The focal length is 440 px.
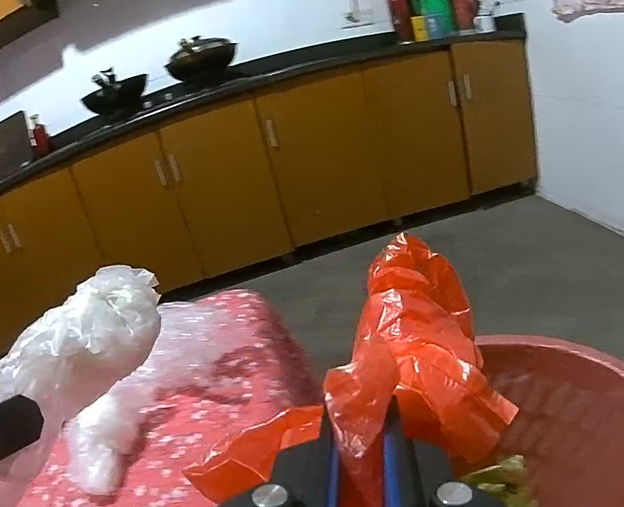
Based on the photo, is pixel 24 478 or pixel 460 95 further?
pixel 460 95

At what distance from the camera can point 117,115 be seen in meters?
1.65

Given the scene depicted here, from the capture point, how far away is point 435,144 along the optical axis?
1655mm

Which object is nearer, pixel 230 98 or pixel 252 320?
pixel 252 320

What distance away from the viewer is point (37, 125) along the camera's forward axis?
68.94 inches

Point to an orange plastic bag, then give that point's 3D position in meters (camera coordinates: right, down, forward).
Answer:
[413,323], at (0.032, 0.022, 0.136)

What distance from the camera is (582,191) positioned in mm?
1480

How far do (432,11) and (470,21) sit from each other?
0.18 m

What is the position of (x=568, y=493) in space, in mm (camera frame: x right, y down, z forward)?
(222, 207, 296)

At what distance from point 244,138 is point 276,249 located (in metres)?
0.45

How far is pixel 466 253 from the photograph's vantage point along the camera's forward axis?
148.1 centimetres

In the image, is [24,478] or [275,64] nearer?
[24,478]

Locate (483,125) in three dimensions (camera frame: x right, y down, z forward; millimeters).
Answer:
(679, -537, 1643)

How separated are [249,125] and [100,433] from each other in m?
1.36

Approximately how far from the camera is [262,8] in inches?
71.78

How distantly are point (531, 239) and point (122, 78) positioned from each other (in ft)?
6.19

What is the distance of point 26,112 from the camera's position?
5.765ft

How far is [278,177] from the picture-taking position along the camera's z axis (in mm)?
1618
